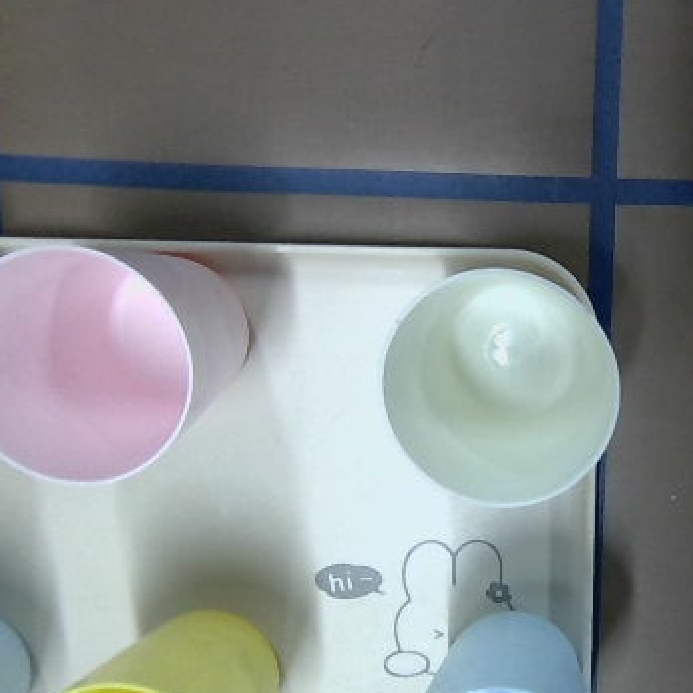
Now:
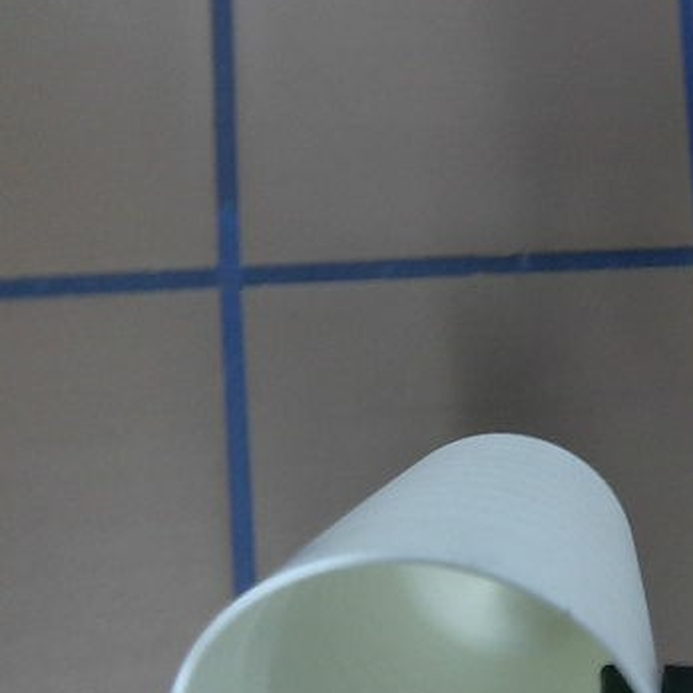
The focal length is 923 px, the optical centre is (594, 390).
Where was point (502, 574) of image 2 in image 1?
moved
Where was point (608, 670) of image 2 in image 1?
on the gripper
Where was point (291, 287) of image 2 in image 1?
out of view
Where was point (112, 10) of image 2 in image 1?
out of view
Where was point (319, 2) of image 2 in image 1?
out of view
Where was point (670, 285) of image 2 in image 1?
out of view
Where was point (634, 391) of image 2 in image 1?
out of view
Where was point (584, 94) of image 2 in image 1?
out of view
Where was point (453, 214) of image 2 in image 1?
out of view
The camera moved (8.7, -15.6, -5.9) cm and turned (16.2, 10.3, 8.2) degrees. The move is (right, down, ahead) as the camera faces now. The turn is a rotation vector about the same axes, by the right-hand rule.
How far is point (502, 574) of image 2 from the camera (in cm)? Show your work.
Match in image 1: it moved, so can't triangulate
Estimated depth ≈ 13.3 cm
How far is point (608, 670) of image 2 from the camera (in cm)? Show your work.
Match in image 1: it moves with the camera, so can't triangulate
Estimated depth ≈ 15.6 cm
